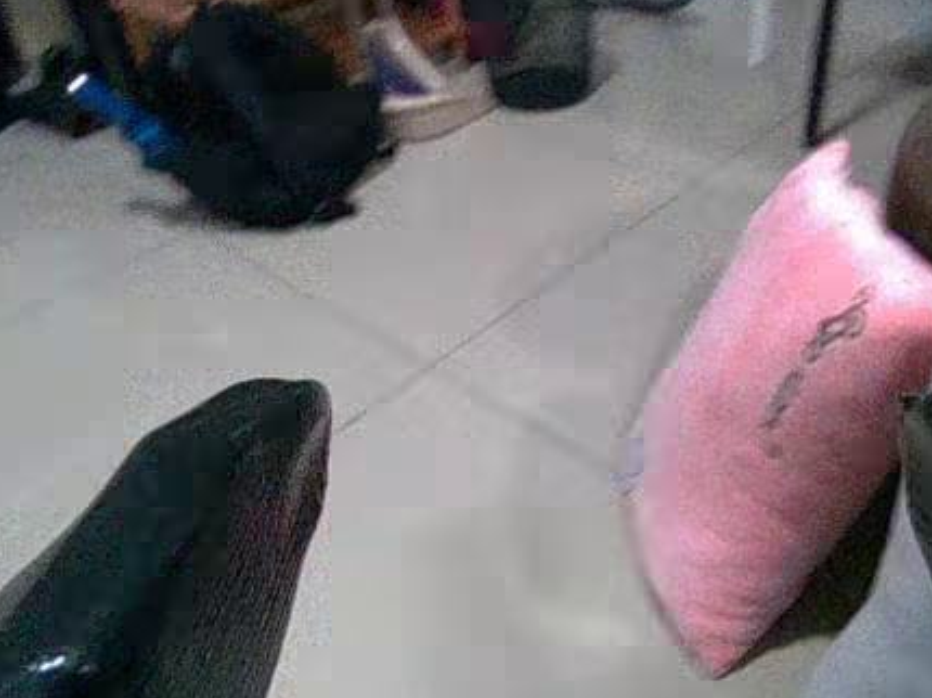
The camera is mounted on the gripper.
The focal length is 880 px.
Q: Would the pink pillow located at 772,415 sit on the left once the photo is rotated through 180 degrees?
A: yes
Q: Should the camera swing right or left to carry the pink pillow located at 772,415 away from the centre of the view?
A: left
